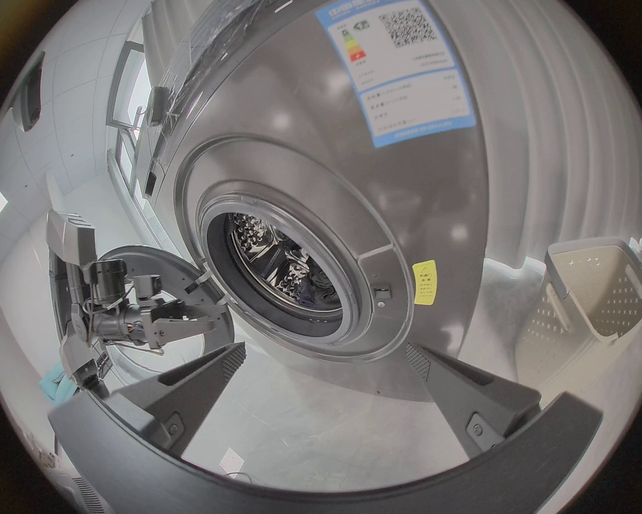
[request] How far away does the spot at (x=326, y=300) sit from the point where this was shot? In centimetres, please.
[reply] about 43.4 centimeters
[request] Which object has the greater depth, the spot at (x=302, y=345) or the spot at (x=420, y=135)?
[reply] the spot at (x=302, y=345)
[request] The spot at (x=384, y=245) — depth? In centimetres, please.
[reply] about 14.5 centimeters
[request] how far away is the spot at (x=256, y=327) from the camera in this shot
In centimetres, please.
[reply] about 45.5 centimeters
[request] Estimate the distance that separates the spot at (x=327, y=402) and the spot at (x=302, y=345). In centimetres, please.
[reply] about 29.5 centimeters
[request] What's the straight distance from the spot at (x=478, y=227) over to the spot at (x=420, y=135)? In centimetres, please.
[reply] about 7.6 centimeters
